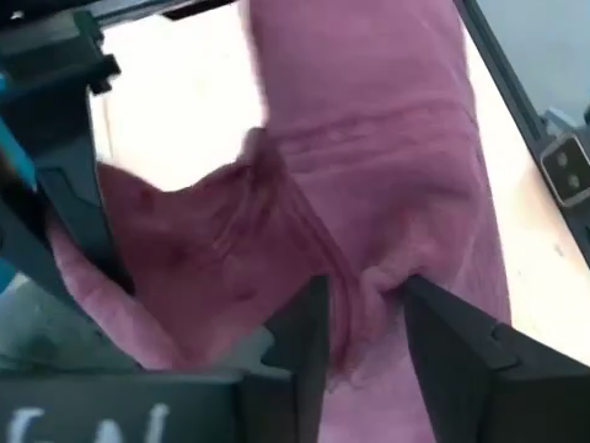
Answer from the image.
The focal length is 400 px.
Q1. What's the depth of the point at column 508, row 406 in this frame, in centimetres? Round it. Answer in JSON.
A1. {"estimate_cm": 5}

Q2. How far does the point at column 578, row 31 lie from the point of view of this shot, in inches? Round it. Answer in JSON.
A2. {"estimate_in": 14}

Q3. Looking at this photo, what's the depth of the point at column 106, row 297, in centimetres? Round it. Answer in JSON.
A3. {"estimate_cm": 12}

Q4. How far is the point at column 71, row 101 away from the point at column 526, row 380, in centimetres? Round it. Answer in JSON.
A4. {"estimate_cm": 12}

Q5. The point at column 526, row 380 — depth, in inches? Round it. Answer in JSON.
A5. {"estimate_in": 2}

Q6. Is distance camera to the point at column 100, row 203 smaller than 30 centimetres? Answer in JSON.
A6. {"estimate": true}

